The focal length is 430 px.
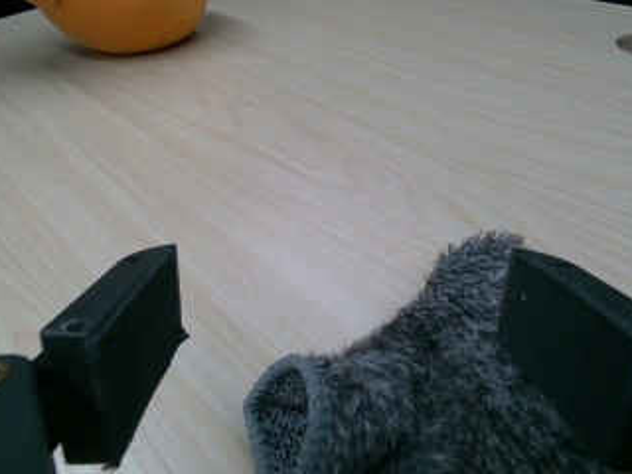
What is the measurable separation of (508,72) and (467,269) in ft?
0.81

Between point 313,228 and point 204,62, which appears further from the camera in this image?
point 204,62

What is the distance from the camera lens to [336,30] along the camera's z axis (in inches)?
15.44

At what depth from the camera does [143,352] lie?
76 mm

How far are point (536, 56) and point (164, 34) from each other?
0.30m

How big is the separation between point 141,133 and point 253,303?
0.16 m

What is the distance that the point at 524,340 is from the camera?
8.6 cm

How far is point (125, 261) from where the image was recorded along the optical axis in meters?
0.09

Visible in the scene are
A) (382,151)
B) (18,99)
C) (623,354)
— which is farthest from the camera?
(18,99)

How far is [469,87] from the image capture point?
306 mm

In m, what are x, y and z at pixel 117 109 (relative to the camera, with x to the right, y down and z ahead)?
(-0.144, -0.092, 0.303)

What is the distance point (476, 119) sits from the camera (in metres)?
0.28

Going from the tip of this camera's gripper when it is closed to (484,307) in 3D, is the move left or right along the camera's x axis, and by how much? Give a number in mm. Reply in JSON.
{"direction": "right", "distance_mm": 44}

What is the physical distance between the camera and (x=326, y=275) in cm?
19.0

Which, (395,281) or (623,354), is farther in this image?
(395,281)

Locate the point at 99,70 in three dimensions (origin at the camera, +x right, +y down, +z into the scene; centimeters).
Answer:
(-18.3, -14.1, 35.4)

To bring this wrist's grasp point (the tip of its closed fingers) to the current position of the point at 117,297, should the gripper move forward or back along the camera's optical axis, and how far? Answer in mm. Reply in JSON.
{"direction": "back", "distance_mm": 41}

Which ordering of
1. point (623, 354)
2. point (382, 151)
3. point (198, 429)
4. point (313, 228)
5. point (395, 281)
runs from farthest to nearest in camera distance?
point (382, 151)
point (313, 228)
point (395, 281)
point (198, 429)
point (623, 354)

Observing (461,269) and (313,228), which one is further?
(313,228)

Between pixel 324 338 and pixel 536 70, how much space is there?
27.4 centimetres

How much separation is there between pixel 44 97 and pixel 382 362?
12.99 inches

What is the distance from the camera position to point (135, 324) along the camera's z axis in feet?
0.24

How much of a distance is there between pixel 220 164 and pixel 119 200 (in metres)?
0.06

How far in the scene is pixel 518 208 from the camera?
0.708ft

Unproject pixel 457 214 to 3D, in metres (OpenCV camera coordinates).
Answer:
(0.069, -0.011, 0.214)

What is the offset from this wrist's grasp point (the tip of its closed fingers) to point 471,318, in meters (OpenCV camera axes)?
(0.040, 0.015, 0.011)

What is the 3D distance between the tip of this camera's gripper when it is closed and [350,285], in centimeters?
7.4
